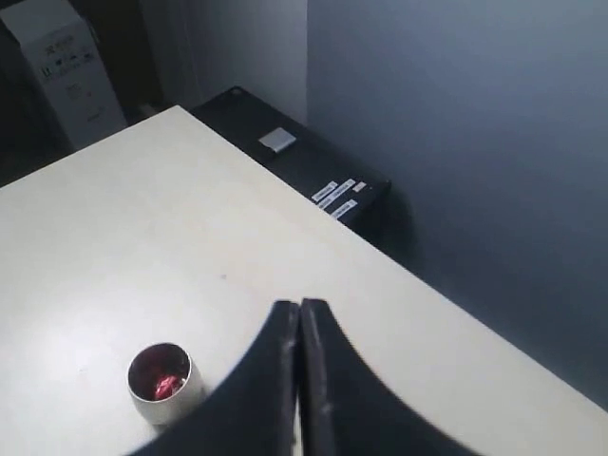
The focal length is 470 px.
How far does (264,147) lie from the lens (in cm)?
117.0

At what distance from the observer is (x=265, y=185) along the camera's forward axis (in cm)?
80.3

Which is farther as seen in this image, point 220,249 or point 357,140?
point 357,140

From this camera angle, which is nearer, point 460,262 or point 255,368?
point 255,368

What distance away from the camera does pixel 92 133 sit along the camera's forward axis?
5.330 feet

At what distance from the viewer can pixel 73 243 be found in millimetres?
713

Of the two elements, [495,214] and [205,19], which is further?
[205,19]

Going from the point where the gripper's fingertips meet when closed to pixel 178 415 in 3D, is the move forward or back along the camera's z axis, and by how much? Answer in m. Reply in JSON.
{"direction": "forward", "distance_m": 0.375}

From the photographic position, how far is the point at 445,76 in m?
0.825

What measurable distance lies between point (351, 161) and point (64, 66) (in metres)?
0.940

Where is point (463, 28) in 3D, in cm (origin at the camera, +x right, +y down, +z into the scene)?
(25.6, -28.7, 75.3)

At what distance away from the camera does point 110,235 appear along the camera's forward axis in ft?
2.380

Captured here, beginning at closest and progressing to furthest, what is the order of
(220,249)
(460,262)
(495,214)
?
(220,249) < (495,214) < (460,262)

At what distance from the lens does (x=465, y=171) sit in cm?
89.8

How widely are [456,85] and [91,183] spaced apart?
25.60 inches

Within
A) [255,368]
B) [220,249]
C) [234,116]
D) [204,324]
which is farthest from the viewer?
[234,116]

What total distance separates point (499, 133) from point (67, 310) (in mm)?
718

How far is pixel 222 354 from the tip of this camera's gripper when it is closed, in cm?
50.6

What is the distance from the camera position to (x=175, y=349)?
51.6 centimetres

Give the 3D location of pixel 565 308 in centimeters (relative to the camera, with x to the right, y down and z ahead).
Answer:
(49.1, 18.8, 88.2)

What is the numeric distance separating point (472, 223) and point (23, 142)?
156.5cm

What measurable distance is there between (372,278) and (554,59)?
15.81 inches

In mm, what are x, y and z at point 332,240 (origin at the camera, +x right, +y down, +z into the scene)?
(47, 51, 720)

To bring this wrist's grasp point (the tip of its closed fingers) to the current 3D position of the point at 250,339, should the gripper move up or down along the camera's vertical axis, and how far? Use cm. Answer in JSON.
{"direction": "down", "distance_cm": 13.8}

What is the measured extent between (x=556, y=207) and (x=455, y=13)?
0.357 metres

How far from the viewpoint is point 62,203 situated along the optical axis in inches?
30.37

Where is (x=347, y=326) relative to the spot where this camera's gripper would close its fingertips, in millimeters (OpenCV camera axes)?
(60, 125, 500)
